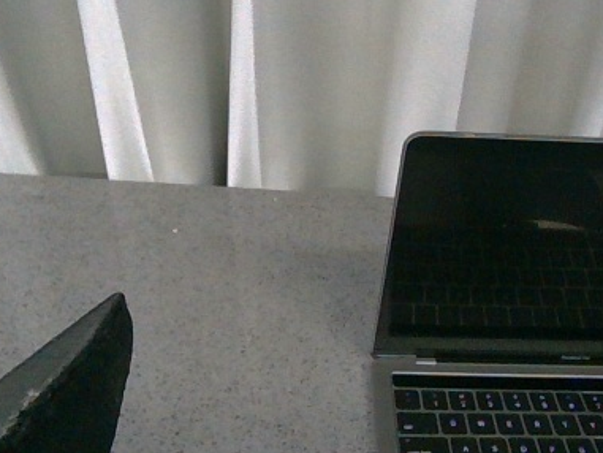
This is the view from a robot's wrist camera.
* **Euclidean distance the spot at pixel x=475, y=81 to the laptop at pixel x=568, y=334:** 9.7 in.
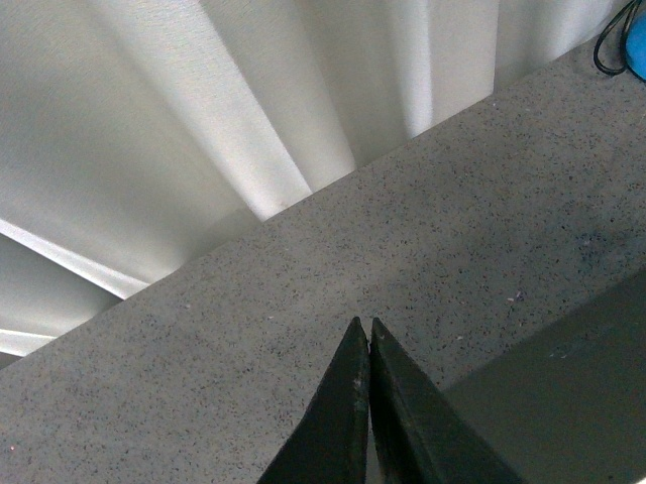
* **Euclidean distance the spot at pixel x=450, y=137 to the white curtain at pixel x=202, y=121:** 9.3 in.
